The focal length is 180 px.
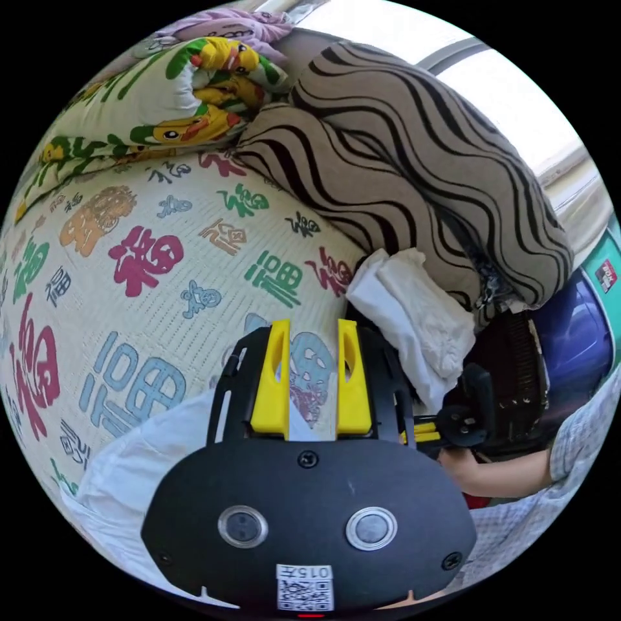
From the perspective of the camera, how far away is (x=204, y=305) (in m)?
0.245

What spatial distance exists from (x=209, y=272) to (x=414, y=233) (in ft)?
1.506

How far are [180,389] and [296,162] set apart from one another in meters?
0.508

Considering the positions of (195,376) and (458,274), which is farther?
(458,274)

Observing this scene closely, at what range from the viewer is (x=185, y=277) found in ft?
0.790

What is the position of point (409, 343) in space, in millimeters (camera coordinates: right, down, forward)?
(158, 45, 276)

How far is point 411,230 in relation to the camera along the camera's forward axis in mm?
383

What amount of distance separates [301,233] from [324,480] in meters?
0.443

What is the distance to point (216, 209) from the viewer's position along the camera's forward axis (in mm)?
280

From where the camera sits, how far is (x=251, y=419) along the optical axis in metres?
0.063

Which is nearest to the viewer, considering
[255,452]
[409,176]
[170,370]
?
[255,452]

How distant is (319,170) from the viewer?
13.78 inches

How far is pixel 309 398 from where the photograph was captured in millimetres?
285

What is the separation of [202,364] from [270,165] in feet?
1.532

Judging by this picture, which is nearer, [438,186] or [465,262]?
[438,186]

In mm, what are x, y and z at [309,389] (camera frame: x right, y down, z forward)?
(-8, 123, 291)

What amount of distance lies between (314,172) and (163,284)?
0.398m

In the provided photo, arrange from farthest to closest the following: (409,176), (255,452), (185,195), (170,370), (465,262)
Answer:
(465,262) → (409,176) → (185,195) → (170,370) → (255,452)

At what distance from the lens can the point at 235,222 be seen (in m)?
0.307

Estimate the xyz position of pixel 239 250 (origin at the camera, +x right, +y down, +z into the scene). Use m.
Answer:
(-0.139, -0.121, 0.306)

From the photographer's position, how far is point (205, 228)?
0.268 meters

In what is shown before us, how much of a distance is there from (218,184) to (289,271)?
256 mm
